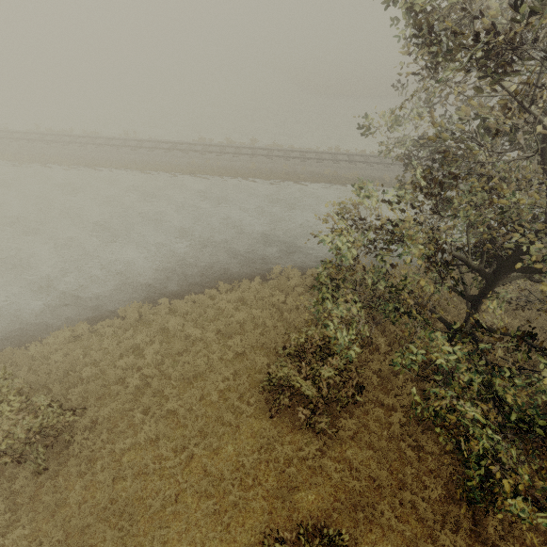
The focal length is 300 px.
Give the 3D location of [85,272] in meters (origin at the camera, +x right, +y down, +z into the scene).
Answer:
(-9.42, -0.04, 15.45)

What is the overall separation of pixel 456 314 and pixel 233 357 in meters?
10.1

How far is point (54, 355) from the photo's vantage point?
11.1 m

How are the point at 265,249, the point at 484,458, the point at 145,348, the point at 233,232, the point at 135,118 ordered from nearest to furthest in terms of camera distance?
the point at 484,458 < the point at 145,348 < the point at 265,249 < the point at 233,232 < the point at 135,118

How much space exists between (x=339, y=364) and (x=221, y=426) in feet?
13.9

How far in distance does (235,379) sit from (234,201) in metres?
13.8

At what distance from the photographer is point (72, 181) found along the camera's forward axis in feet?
76.1

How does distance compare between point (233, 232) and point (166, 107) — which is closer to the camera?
point (233, 232)

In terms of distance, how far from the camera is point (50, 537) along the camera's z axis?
769 centimetres

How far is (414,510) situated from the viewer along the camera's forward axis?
7.80 meters

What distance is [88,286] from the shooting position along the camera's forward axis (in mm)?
14668

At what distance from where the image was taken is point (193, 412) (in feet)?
32.4

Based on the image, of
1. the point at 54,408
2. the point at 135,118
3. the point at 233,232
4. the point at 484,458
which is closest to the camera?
the point at 484,458

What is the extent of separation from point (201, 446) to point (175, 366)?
129 inches

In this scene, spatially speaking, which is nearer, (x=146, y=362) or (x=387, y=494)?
(x=387, y=494)

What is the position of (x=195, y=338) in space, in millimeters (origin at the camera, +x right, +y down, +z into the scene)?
(-3145, 2639, 12273)

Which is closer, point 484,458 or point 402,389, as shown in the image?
point 484,458

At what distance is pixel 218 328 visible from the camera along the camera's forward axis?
41.2 feet

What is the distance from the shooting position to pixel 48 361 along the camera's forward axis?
1146 centimetres

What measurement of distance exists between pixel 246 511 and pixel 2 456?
241 inches

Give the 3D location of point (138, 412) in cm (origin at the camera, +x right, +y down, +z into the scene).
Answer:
(-439, 457, 994)
